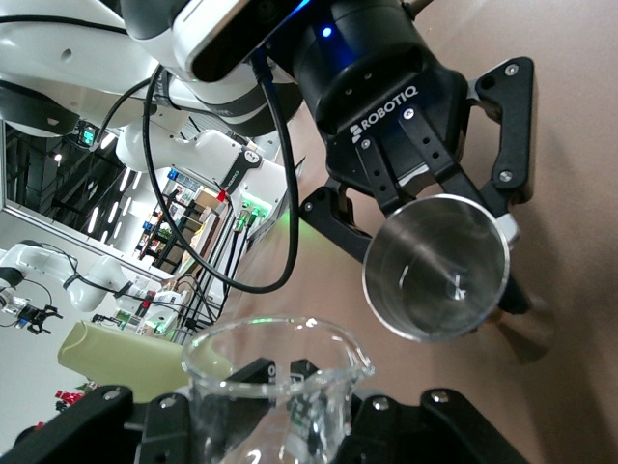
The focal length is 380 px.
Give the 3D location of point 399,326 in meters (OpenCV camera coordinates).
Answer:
(0.038, 0.040, 0.161)

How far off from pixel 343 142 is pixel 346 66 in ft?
0.143

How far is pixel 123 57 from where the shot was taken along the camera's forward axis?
1.201 feet

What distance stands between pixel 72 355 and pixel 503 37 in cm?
56.2

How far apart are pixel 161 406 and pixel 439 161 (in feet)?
0.504

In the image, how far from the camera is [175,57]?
0.181 meters

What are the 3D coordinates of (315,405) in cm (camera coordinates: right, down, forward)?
(0.1, 5.2, 11.2)

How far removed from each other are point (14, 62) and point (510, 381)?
1.574 feet

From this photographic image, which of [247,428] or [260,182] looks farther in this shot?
[260,182]

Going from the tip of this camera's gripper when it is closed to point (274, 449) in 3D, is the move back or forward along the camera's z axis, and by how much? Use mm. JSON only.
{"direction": "back", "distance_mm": 62}

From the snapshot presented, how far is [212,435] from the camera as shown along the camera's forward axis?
9.1 centimetres

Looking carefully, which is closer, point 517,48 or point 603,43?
point 603,43

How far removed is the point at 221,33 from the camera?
165 mm

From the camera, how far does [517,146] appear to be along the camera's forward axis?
0.164m

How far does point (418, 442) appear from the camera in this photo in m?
0.098

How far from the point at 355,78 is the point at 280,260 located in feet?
1.798

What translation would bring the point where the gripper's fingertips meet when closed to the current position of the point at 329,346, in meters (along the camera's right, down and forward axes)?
(0.019, -0.006, 0.015)

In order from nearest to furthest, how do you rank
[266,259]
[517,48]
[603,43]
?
[603,43], [517,48], [266,259]

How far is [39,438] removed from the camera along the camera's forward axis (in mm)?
89

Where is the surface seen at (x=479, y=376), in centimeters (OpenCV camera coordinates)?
(10.8, 9.2, 23.8)

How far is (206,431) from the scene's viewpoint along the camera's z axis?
0.092 metres

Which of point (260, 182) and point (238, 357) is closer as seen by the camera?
point (238, 357)

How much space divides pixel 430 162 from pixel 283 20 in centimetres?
9.9

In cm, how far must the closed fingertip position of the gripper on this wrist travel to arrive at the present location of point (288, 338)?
1.9

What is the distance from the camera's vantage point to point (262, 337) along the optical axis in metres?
0.177

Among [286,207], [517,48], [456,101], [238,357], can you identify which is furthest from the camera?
[286,207]

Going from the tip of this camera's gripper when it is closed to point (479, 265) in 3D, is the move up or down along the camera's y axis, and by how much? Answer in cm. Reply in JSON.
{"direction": "up", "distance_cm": 4.7}
